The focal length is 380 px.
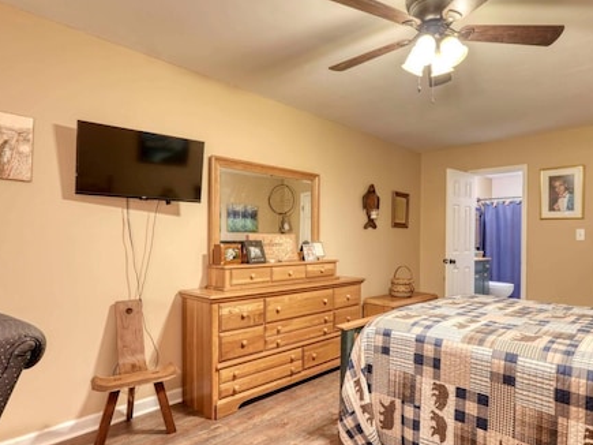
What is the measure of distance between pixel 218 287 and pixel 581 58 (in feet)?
9.56

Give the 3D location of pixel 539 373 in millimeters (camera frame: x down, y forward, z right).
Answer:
(609, 1416, 983)

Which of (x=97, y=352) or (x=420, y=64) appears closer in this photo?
(x=420, y=64)

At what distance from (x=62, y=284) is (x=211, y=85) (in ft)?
5.67

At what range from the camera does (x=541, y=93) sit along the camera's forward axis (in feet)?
9.56

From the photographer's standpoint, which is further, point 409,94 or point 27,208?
point 409,94

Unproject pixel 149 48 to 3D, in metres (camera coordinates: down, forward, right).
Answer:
(-1.12, 2.64, -0.93)

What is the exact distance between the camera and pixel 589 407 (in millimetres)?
1279

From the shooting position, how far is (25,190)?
7.61 feet

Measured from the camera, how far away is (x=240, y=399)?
267 centimetres

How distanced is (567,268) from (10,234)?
15.5 feet

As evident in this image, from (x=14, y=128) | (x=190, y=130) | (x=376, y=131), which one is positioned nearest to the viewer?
(x=14, y=128)

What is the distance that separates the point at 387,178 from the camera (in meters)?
4.64

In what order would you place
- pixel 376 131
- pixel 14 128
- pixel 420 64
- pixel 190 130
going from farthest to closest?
pixel 376 131, pixel 190 130, pixel 14 128, pixel 420 64

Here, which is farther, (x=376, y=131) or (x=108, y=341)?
(x=376, y=131)

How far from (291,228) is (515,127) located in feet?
8.52

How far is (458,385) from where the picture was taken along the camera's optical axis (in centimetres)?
164

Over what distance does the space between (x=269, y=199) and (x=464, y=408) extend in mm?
2277

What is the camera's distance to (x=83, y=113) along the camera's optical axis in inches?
98.7

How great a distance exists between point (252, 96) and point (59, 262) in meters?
1.90

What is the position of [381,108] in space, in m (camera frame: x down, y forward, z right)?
(-1.04, 3.48, 0.80)

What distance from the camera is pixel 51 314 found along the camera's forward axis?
2.38 meters

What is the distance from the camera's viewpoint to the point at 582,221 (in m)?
3.69
